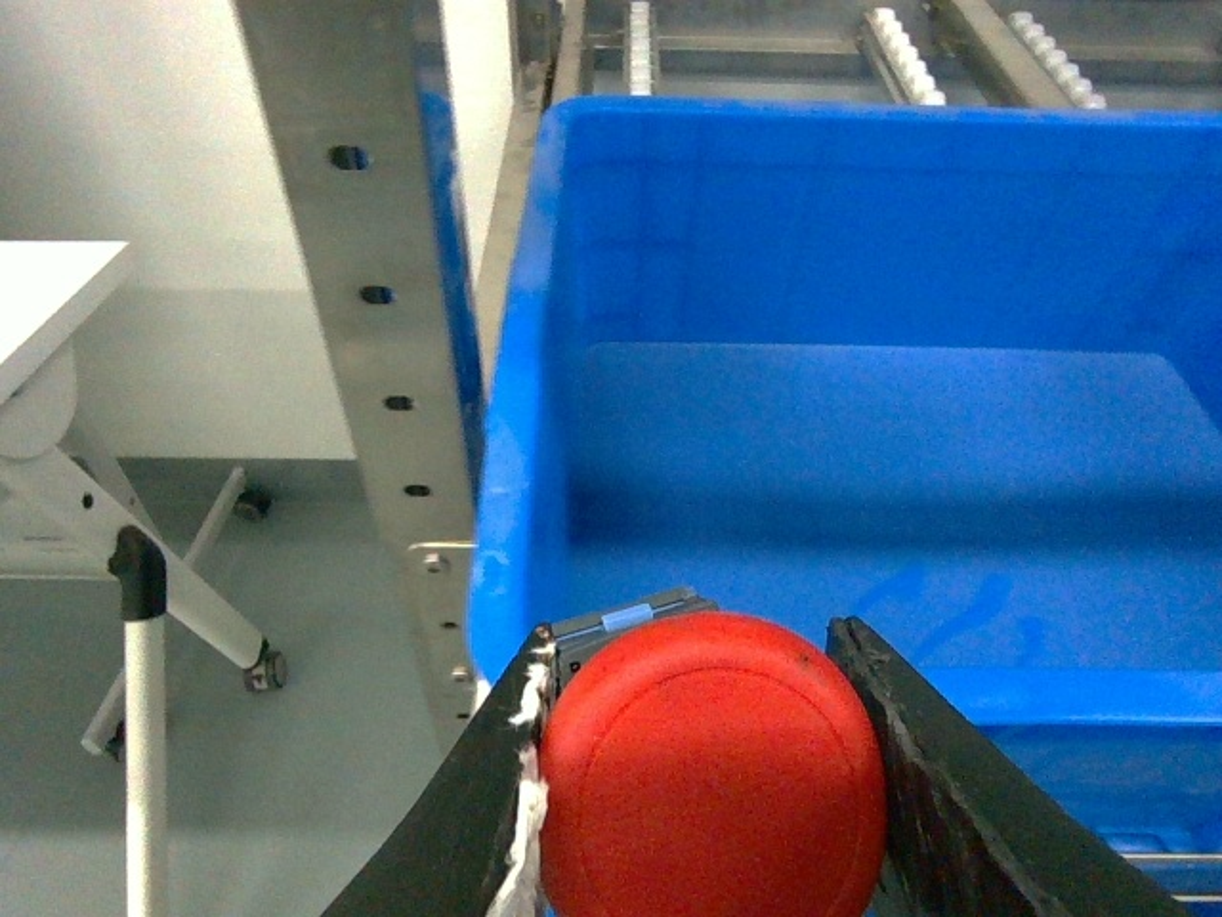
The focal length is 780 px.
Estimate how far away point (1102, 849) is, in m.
0.06
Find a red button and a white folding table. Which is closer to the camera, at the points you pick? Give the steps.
Red button: pixel (709, 784), depth: about 7.5 cm
White folding table: pixel (50, 308), depth: about 67.0 cm
Compare the depths: 7.5 < 67.0
Answer: red button
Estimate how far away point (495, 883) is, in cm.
6.8
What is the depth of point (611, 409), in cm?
47.0
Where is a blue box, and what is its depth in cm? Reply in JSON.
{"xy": [858, 442], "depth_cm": 46.6}
